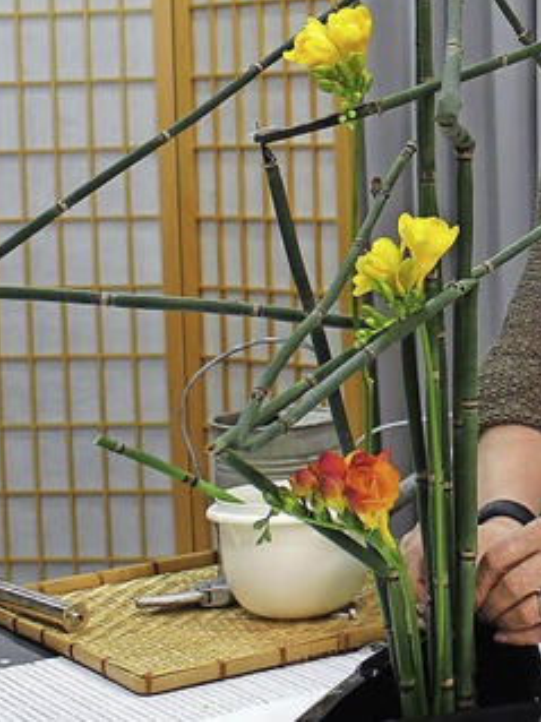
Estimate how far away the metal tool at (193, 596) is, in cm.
170.1
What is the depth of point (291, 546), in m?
1.631
